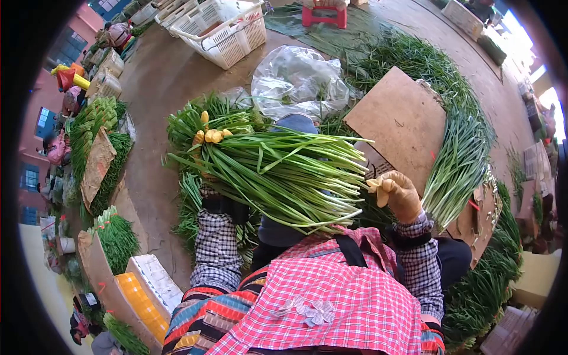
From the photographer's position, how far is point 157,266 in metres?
0.865

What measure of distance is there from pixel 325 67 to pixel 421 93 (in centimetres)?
56.6

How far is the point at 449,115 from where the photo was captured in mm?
435

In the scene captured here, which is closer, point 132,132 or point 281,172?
point 281,172

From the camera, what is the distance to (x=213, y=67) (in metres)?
0.979

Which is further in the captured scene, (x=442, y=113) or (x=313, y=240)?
(x=442, y=113)

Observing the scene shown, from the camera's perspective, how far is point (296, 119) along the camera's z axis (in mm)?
374

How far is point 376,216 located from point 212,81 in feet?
4.077

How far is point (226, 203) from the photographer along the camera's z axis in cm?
35.6

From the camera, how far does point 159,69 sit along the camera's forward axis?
1041 millimetres

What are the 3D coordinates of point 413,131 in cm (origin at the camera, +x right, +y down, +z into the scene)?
(37.3, -16.6, 45.5)

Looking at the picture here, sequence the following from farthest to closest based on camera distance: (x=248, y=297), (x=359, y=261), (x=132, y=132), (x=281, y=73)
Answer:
1. (x=132, y=132)
2. (x=281, y=73)
3. (x=359, y=261)
4. (x=248, y=297)

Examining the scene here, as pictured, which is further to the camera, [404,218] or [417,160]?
[417,160]

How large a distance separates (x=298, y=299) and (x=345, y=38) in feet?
4.876

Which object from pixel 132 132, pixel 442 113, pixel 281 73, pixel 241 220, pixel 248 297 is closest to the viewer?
pixel 248 297

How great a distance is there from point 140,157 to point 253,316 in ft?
4.907

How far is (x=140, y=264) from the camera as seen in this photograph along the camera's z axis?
2.408ft

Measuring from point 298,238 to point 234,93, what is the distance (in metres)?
0.849

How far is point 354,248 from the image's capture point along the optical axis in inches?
11.98

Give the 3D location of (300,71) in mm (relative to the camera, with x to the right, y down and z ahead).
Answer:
(45, -676, 930)

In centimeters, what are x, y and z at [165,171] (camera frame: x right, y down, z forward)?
(-82.8, -8.3, 96.7)

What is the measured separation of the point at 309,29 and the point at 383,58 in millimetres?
588

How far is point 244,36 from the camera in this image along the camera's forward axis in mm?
811
